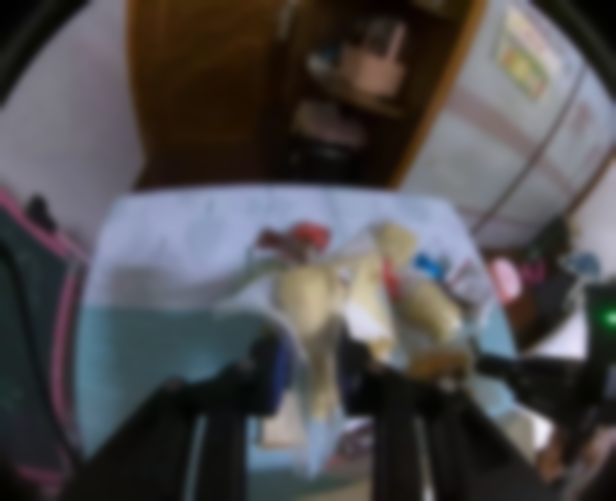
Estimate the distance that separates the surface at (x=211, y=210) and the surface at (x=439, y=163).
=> Best guess: 33.4 inches.
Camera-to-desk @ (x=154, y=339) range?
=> Roughly 8.3 inches from the viewpoint.
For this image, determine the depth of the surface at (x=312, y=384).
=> The camera is 4.1 inches from the surface at (x=312, y=384).
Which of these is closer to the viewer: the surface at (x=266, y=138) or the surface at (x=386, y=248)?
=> The surface at (x=386, y=248) is closer to the camera.
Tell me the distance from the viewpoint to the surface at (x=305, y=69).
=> Around 34.9 inches.
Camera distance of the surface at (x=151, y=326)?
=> Looks like 8.5 inches.
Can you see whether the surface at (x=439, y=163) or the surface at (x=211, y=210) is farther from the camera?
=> The surface at (x=439, y=163) lies farther out.
